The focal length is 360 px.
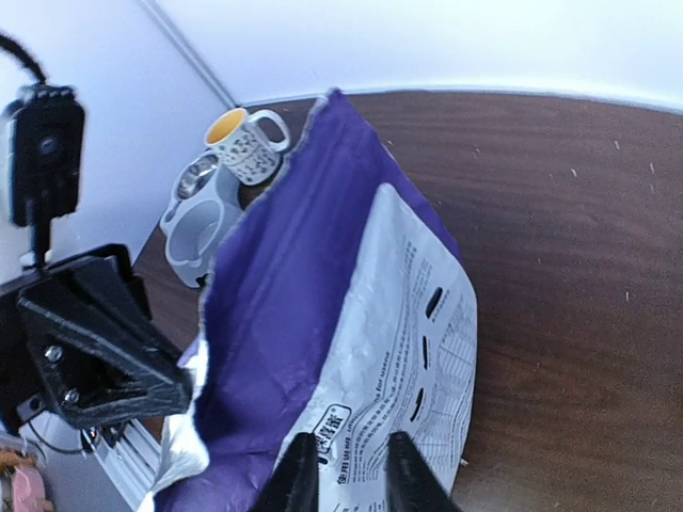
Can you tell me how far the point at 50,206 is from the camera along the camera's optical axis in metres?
0.112

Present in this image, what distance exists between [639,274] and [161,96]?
3.144 feet

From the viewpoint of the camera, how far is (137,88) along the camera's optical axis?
67.6 centimetres

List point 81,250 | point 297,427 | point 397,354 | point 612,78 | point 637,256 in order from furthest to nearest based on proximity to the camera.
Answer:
point 81,250, point 612,78, point 637,256, point 397,354, point 297,427

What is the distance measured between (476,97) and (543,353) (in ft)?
1.352

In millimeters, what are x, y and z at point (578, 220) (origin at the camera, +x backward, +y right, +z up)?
(-356, 266, 38)

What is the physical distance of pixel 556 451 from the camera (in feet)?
0.843

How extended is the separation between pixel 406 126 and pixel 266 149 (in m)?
0.241

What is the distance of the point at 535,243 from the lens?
368 mm

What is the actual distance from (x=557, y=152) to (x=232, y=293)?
0.463m

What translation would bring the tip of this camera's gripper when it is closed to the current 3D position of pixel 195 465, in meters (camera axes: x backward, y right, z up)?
(-0.003, -0.050, -0.013)

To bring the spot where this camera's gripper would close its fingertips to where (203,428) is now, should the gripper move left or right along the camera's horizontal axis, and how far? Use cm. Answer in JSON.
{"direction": "left", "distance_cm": 4.6}

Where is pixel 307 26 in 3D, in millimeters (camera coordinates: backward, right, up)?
(-588, -74, 429)

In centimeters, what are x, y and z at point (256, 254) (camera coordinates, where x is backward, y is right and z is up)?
(-10.5, -2.7, 0.0)

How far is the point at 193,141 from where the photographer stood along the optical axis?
83.9cm

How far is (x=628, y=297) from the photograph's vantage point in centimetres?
29.2

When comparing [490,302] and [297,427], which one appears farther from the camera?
[490,302]

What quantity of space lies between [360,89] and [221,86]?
41.6 cm

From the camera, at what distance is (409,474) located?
68mm

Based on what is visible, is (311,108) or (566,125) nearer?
(566,125)

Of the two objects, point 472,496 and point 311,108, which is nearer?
point 472,496

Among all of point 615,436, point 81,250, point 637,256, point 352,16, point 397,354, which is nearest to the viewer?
point 397,354

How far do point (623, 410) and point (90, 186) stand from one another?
944 millimetres

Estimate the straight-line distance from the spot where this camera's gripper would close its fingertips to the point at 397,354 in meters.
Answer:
0.055

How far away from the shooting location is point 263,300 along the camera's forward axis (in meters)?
0.105

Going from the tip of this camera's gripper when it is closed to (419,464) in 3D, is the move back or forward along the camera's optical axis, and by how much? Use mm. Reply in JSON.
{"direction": "back", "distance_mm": 21}

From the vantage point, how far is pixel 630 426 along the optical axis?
0.769 feet
